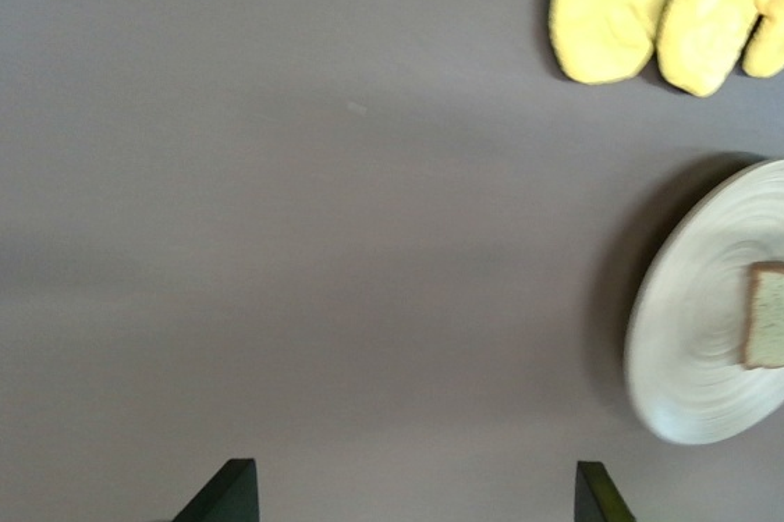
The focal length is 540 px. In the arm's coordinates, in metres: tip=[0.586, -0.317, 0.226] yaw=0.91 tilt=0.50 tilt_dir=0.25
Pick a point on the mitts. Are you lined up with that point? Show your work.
Mitts: at (690, 11)
Spot straight below the gripper: (295, 264)
Gap right in the image: about 0.286 m
Gap up in the image: about 0.154 m
Image right, in the arm's axes = (cos(yaw), sin(yaw)) = (cos(0.91), sin(0.91)) = (0.614, 0.790)
Image up, in the arm's axes = (-sin(yaw), cos(yaw)) = (-0.790, 0.614)
Move = gap right * image right + gap up * image up = 0.286 * (0.614, 0.790) + 0.154 * (-0.790, 0.614) = (0.054, 0.320) m
New position = tip + move = (0.586, -0.317) + (0.054, 0.320) = (0.640, 0.003) m
Length of the move = sqrt(0.054^2 + 0.320^2) = 0.325 m
Lined up (within 0.02 m)? 0.325 >= 0.02, so no
